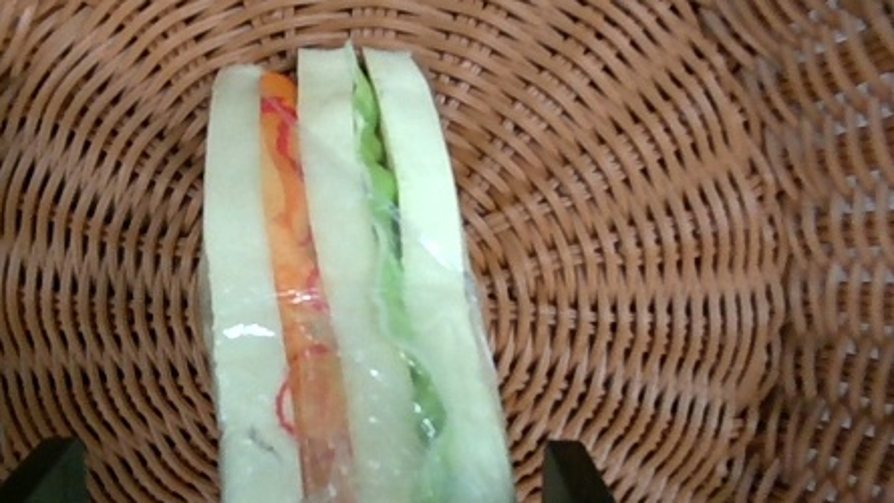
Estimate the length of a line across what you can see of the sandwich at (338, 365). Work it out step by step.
Physical size ≈ 4.8 cm
Edge pixels: (216, 374), (489, 356)
Apparent size = √((489 - 216)² + (374 - 356)²) = 274 px
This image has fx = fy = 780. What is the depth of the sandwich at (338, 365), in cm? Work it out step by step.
Distance = focal length · physical size / apparent size = 780 · 4.8 / 274 = 13.7 cm
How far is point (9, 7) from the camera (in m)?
0.190
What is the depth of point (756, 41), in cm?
18.4
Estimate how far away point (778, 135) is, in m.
0.190
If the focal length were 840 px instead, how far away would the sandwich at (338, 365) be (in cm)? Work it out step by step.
Distance = focal length · physical size / apparent size = 840 · 4.8 / 274 = 14.7 cm
